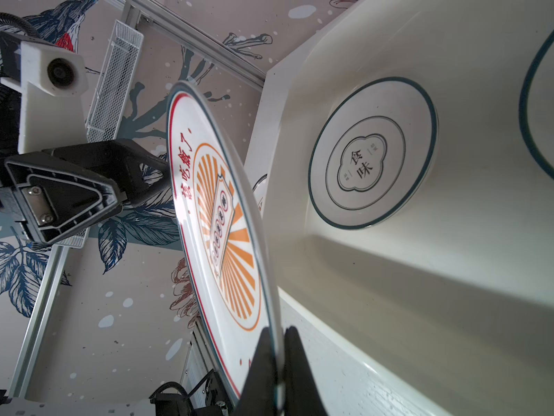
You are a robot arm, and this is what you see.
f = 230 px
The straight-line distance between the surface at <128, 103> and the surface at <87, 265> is 39.4 cm.
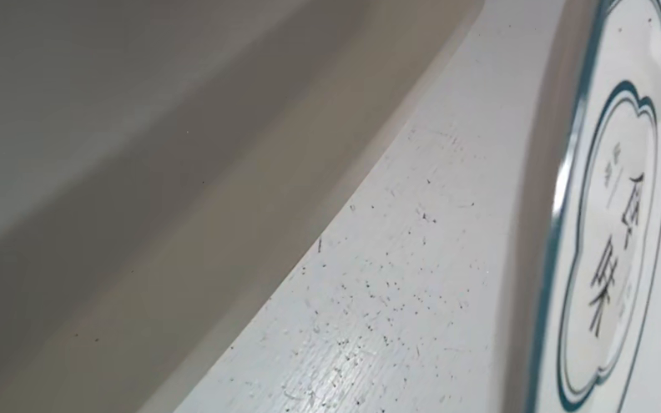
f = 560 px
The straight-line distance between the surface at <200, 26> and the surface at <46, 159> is 9.9 cm.
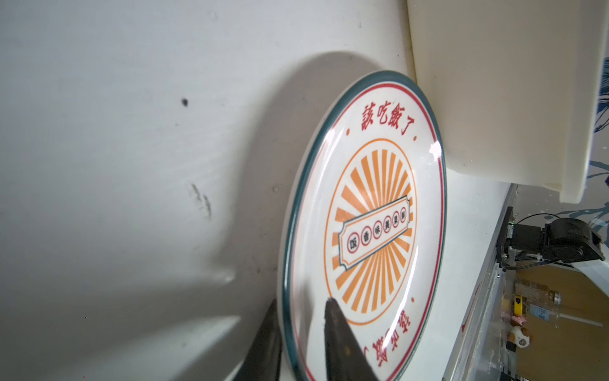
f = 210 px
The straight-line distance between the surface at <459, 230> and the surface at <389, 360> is 22.2 cm.
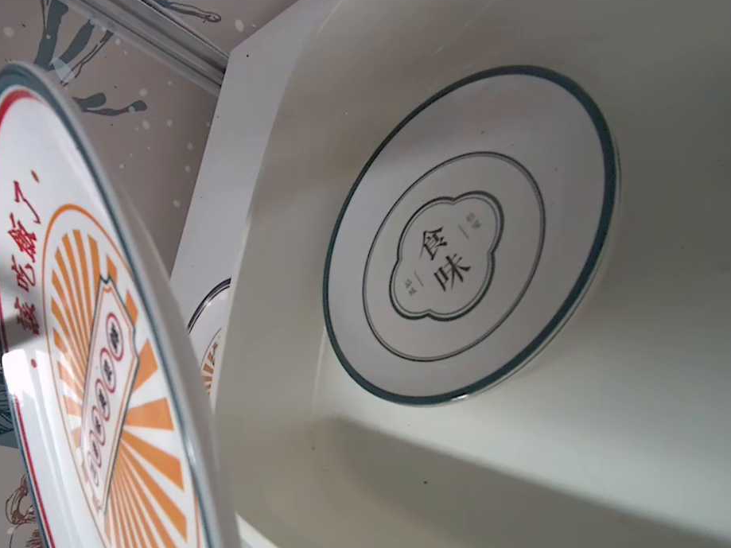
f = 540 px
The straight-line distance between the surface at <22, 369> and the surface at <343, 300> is 22.0 cm.
